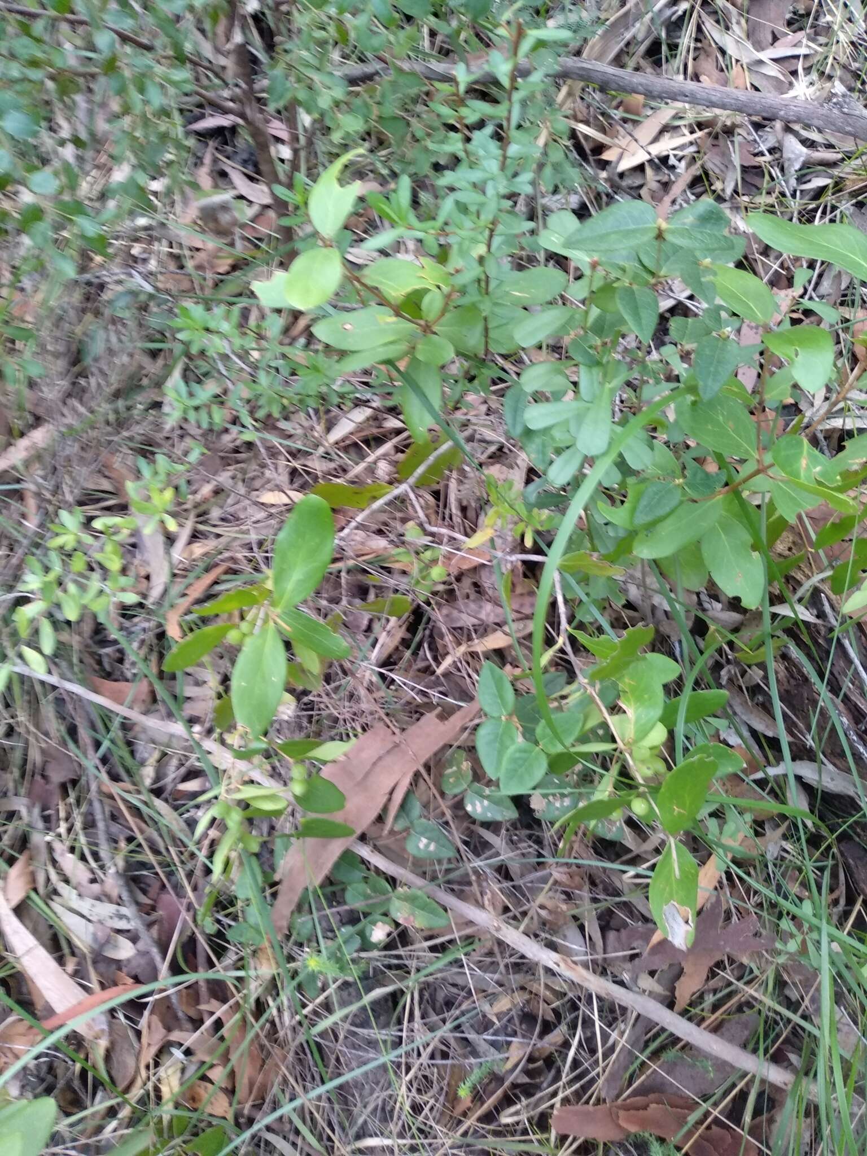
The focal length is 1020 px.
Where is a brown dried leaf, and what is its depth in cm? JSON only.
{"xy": [362, 796], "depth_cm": 67.1}
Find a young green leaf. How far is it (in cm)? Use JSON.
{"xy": [302, 551], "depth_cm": 49.9}
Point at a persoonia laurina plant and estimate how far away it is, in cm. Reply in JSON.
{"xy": [271, 681], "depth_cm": 49.4}
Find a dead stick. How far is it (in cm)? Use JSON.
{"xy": [590, 978], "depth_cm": 64.7}
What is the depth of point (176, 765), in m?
0.729
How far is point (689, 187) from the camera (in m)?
0.869
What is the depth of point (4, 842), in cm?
73.2
